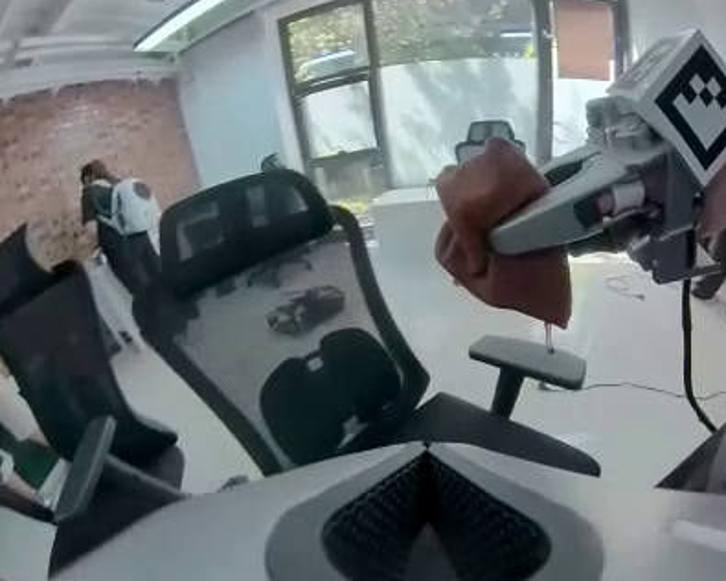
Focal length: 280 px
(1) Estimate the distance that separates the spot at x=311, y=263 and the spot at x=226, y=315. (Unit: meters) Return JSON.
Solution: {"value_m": 0.206}
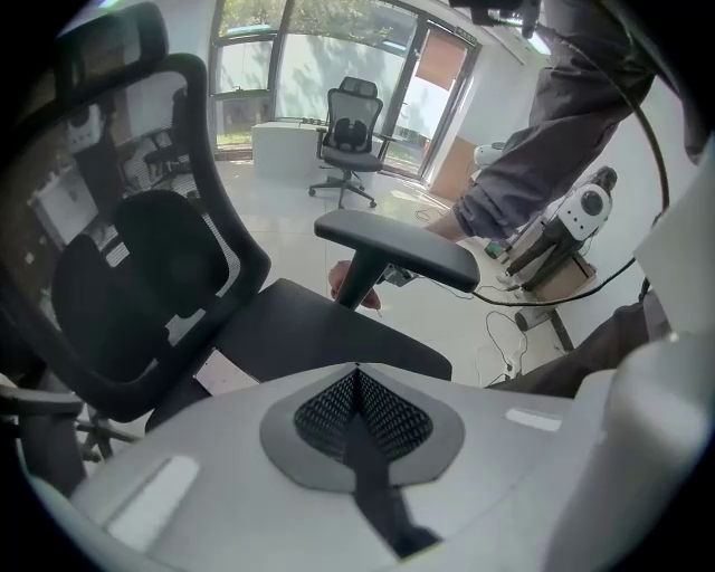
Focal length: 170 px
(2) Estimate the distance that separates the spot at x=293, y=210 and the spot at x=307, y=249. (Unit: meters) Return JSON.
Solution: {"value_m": 0.504}
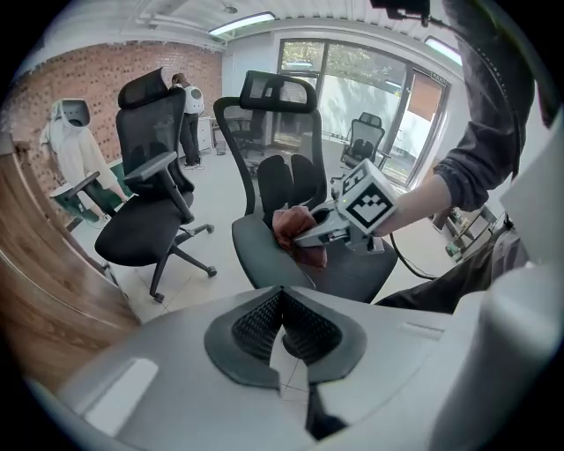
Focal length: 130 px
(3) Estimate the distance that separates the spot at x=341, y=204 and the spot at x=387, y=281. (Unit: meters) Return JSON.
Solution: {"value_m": 1.146}
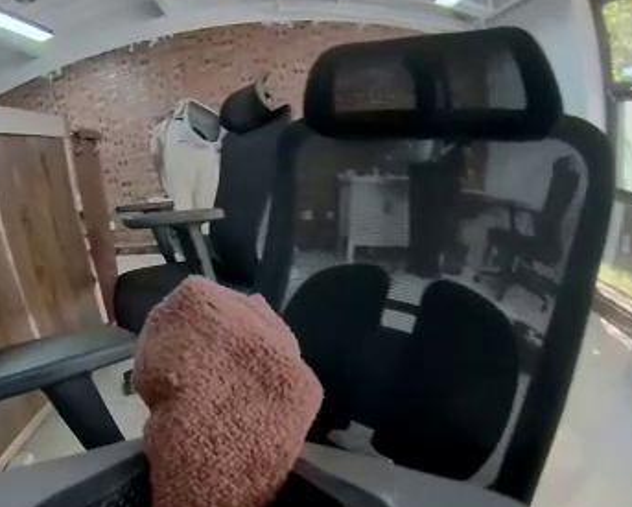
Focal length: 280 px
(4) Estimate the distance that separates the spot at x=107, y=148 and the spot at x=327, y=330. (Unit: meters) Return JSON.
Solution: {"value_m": 3.309}
